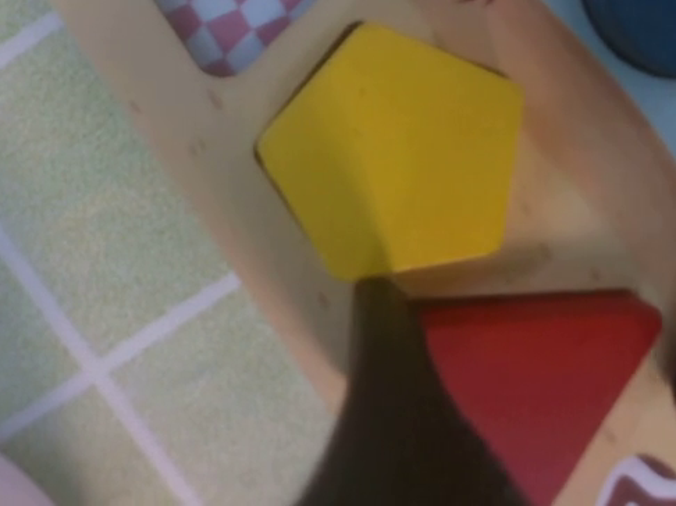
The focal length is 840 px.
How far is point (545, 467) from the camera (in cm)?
12.5
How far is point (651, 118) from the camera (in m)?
0.126
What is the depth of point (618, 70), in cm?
12.5
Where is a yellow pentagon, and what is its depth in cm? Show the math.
Location: (392, 152)
Endpoints: (343, 278), (439, 48)
Size in the image = √((439 - 343)² + (278 - 48)²) = 249 px
Physical size ≈ 3.6 cm
Depth = focal length × physical size / size in the image = 840 × 3.6 / 249 = 12.1 cm
